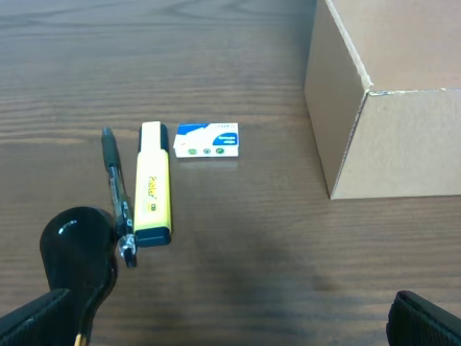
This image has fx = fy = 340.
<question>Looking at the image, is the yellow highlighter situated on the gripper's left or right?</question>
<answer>left</answer>
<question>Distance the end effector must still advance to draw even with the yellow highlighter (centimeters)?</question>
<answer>15</answer>
